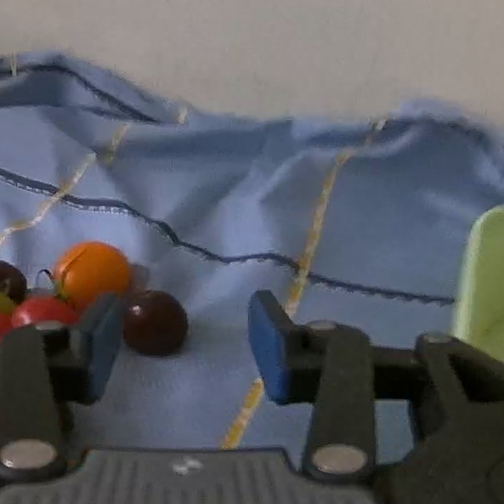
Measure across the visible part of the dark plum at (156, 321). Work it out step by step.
Actual span ≈ 2.7 cm
Edge pixels: (152, 357), (161, 290)
Apparent span = √((161 − 152)² + (357 − 290)²) = 68 px
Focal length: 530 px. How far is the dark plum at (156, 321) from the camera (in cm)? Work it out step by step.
Depth = focal length × actual span / apparent span = 530 × 2.7 / 68 = 21.0 cm
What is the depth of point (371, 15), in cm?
28.5
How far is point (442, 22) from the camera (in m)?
0.27
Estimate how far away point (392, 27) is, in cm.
28.3
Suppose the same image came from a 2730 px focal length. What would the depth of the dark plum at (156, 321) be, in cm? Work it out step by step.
Depth = focal length × actual span / apparent span = 2730 × 2.7 / 68 = 108.4 cm
